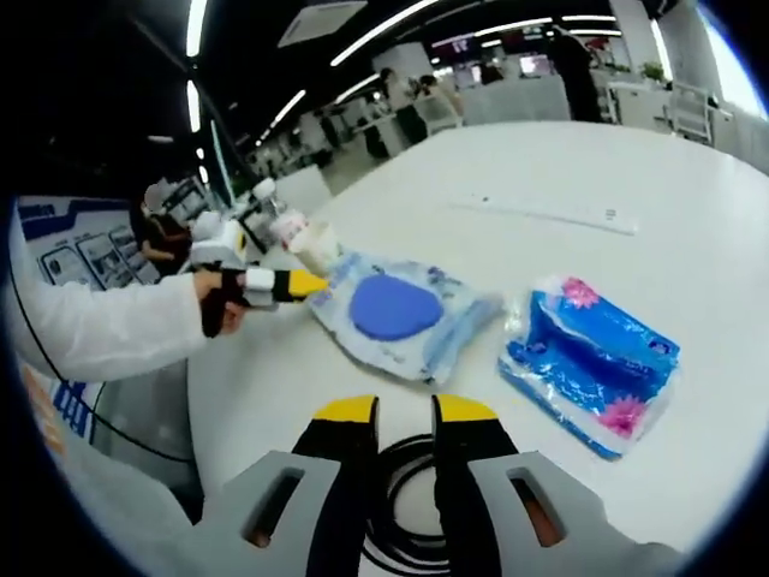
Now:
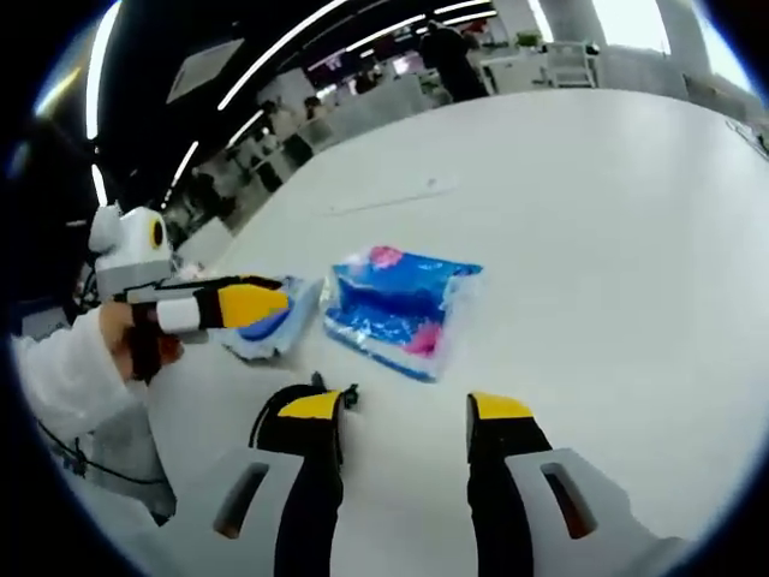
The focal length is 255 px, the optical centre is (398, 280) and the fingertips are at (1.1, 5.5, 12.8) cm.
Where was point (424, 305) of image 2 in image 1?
[634, 379]
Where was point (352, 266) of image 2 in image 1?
[547, 295]
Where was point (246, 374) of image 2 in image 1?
[355, 380]
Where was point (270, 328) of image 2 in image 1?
[403, 334]
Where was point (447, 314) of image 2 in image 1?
[654, 395]
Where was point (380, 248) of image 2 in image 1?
[574, 280]
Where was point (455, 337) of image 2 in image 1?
[651, 420]
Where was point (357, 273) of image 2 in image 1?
[553, 306]
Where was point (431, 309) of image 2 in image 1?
[640, 385]
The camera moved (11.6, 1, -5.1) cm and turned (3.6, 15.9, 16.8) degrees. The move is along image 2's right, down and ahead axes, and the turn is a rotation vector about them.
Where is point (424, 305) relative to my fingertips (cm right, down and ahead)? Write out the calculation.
Same point in image 1: (634, 379)
Lens distortion: too large to triangulate
Depth ≈ 19.2 cm
Right of the camera = (x - centre x) · depth / focal length = (424 - 398) · 19.2 / 255 = 2.0 cm
Down from the camera = (y - centre y) · depth / focal length = (305 - 280) · 19.2 / 255 = 1.9 cm
From the fingertips = (right, down, depth) - fingertips = (2.0, 1.9, 19.2) - (1.1, 5.5, 12.8) = (0.9, -3.6, 6.4) cm
Between the fingers? no
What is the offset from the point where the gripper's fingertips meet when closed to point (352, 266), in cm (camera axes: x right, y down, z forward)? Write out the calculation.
Same point in image 1: (547, 295)
Lens distortion: too large to triangulate
Depth ≈ 25.6 cm
Right of the camera = (x - centre x) · depth / focal length = (352 - 398) · 25.6 / 255 = -4.6 cm
Down from the camera = (y - centre y) · depth / focal length = (266 - 280) · 25.6 / 255 = -1.4 cm
From the fingertips = (right, down, depth) - fingertips = (-4.6, -1.4, 25.6) - (1.1, 5.5, 12.8) = (-5.7, -6.9, 12.8) cm
Between the fingers? no
